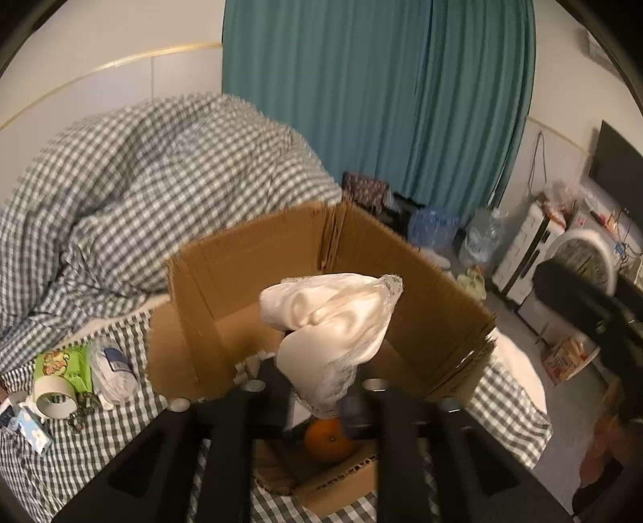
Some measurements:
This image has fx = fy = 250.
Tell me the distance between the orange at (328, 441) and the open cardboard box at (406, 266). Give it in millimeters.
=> 216
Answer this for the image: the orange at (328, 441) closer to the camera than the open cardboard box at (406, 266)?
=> yes
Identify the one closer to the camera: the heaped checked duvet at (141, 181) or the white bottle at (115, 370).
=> white bottle
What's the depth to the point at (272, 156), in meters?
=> 0.432
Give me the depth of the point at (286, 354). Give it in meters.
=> 0.090
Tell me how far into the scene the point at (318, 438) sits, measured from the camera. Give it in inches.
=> 8.3
